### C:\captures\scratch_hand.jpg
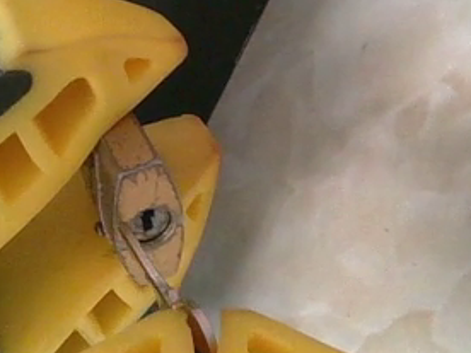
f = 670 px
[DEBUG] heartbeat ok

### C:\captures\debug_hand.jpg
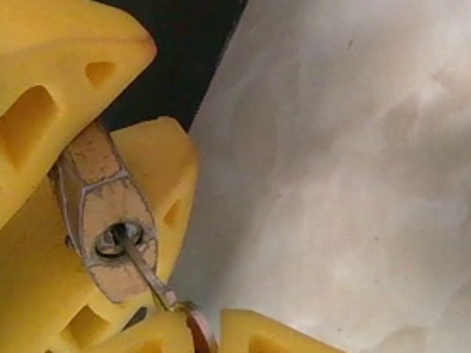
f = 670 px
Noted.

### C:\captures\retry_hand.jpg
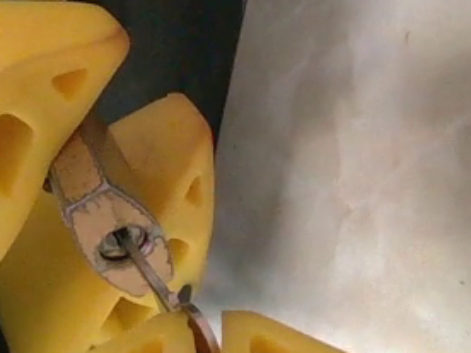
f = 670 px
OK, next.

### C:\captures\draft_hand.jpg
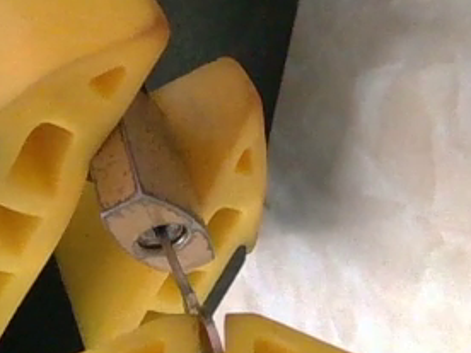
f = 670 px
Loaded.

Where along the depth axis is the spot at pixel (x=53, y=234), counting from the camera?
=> around 10.5cm
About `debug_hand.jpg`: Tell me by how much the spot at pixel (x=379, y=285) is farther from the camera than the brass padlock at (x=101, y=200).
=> around 2.1cm
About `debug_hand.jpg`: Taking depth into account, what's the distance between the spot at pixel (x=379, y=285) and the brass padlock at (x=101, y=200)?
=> around 5.4cm
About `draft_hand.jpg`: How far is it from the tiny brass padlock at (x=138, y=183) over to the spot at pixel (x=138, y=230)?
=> around 0.9cm
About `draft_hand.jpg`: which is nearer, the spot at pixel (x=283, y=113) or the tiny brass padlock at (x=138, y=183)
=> the tiny brass padlock at (x=138, y=183)
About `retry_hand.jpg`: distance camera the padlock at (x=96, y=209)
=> around 10.5cm
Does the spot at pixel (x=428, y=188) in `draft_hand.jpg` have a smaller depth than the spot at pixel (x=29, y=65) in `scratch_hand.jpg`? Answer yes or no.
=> no
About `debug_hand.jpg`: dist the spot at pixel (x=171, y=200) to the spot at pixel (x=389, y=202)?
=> around 4.1cm
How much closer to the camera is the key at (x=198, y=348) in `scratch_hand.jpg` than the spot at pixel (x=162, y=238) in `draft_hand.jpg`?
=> 2.8cm
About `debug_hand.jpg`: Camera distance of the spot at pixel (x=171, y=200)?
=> around 13.2cm
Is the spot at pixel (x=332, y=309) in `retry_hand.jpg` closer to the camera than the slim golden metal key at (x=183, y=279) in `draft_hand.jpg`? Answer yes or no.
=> no
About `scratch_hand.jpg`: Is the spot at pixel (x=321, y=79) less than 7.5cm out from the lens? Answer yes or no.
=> no
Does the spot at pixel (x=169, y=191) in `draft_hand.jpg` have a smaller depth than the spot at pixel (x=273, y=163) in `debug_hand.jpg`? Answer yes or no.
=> yes
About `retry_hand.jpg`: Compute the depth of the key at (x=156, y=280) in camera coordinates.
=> around 11.9cm
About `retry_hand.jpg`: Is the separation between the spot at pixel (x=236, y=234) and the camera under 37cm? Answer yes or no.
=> yes
